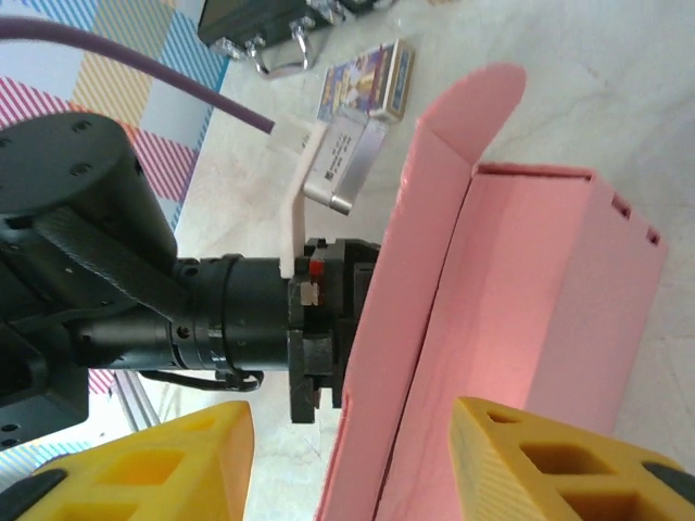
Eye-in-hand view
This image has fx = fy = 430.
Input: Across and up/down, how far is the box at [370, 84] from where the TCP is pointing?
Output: right by 19 millimeters / up by 50 millimeters
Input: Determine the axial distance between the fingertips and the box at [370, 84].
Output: 296 millimeters
